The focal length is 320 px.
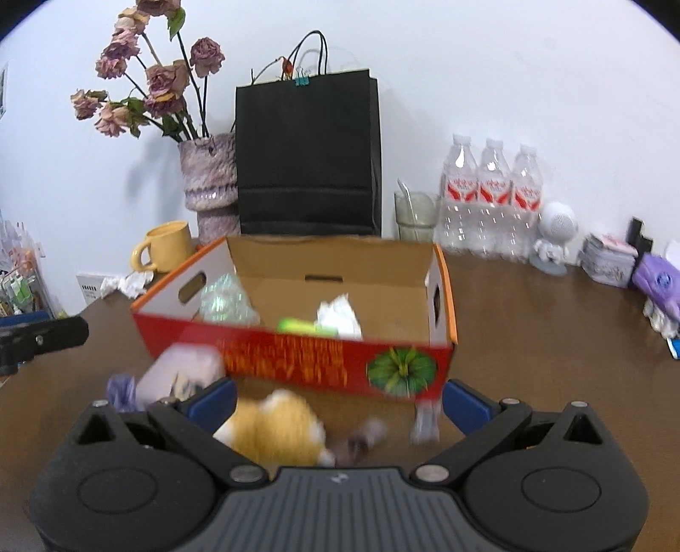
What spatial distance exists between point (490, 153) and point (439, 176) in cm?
11.4

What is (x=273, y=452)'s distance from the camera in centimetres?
18.9

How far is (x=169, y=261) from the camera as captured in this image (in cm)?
54.3

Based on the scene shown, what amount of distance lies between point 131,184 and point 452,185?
84.3 cm

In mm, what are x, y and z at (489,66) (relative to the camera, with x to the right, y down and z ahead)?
(270, -439, 406)

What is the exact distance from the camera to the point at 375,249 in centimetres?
44.4

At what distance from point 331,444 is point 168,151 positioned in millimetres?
781

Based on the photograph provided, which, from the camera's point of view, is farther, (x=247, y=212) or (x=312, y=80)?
(x=247, y=212)

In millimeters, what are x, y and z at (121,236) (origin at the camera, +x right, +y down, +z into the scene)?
(-708, -220, 820)

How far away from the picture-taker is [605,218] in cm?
47.8

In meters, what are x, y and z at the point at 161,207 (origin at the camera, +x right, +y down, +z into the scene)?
(-0.492, -0.266, 0.733)

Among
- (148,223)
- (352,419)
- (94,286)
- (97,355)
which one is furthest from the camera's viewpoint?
(94,286)

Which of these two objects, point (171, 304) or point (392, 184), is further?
point (392, 184)

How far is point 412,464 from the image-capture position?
0.220 metres

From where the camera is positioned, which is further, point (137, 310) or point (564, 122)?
point (564, 122)

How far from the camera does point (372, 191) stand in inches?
19.04

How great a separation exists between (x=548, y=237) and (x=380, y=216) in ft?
1.091

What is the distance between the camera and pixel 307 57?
0.475 meters

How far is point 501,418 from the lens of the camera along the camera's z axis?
7.6 cm

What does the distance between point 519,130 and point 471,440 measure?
61.1 cm

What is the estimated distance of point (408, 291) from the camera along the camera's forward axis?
1.468 feet

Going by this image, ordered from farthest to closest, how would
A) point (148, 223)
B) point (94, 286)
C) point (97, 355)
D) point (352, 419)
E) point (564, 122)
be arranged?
point (94, 286) → point (148, 223) → point (564, 122) → point (97, 355) → point (352, 419)

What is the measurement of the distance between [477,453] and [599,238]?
65.3 cm
